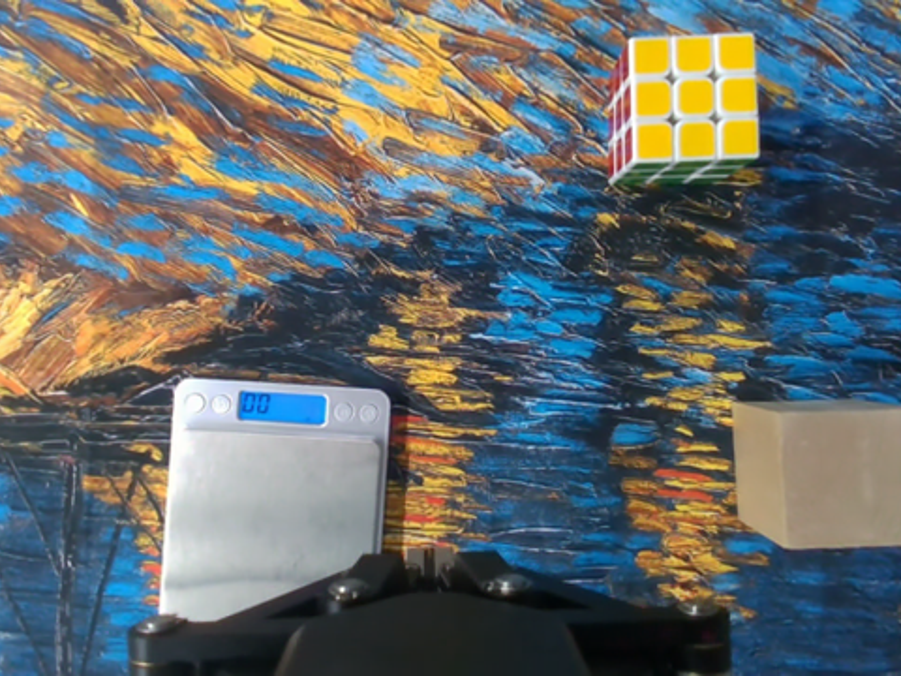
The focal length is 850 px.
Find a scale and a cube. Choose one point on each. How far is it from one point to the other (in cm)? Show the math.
Scale: at (274, 517), depth ≈ 40.7 cm
Cube: at (684, 77), depth ≈ 37.1 cm
Gap across the image ≈ 27.3 cm
Depth gap = 40.7 - 37.1 = 3.6 cm
Distance = √(gap across the image² + depth gap²) = √(27.3² + 3.6²) = 27.5 cm
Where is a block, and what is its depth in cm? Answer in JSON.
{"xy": [828, 491], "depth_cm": 36.0}
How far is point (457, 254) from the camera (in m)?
0.42
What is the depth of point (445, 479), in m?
0.42
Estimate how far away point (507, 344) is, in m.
0.42
